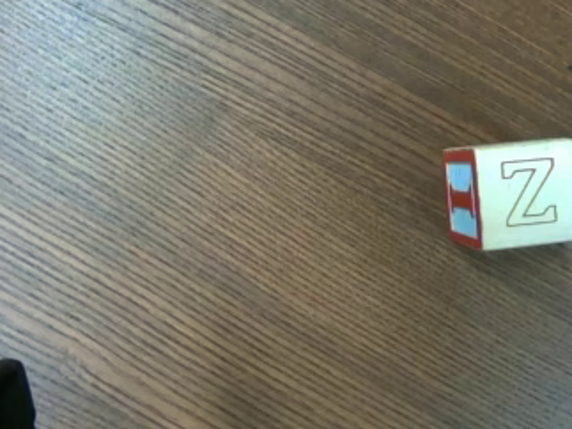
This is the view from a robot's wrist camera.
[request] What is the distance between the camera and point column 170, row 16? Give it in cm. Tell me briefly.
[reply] 18.3 centimetres from the camera.
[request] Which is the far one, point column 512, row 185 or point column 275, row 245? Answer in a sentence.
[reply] Point column 275, row 245 is deeper.
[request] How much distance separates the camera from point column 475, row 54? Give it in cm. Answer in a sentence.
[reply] That's 18.7 centimetres.
